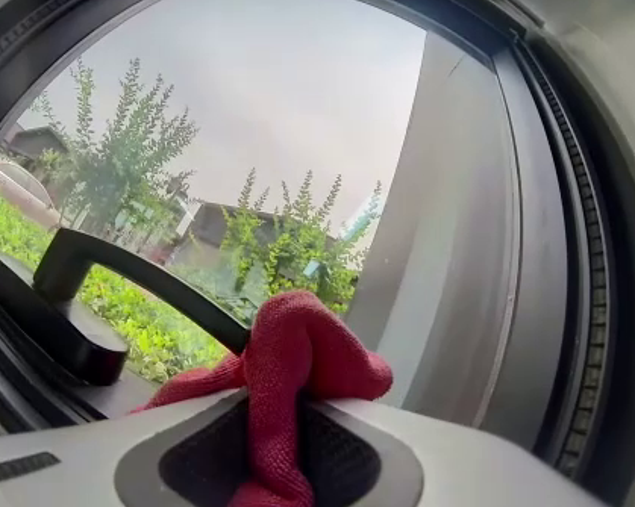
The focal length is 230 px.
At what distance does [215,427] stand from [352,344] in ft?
0.220

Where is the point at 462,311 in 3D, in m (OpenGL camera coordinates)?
(0.174, -0.063, -0.250)

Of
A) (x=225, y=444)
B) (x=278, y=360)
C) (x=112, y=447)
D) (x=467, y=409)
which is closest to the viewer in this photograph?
(x=112, y=447)

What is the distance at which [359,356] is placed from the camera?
9.9 cm

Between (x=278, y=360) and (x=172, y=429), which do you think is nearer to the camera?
(x=172, y=429)

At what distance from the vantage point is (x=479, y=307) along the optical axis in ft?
0.743

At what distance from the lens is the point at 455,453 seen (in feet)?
0.143

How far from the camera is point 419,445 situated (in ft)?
0.162

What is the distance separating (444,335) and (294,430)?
248 mm

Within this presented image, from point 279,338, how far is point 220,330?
2.6 centimetres

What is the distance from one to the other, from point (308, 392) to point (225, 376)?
39mm

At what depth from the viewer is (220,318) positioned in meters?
0.087

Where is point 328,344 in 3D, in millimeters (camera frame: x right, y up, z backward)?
(6, -40, -96)

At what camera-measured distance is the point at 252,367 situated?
0.281 feet

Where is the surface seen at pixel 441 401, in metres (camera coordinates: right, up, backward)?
(0.136, -0.148, -0.200)

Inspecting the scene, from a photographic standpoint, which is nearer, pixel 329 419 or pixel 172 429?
pixel 172 429

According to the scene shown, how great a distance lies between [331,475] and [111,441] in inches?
3.01

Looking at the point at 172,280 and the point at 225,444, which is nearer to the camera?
the point at 225,444

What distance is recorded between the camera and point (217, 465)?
55mm

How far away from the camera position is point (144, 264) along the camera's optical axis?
8.6 cm

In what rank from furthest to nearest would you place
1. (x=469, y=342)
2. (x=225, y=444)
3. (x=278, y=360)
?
(x=469, y=342) > (x=278, y=360) > (x=225, y=444)

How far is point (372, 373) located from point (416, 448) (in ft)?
0.166

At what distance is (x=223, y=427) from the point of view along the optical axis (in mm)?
62
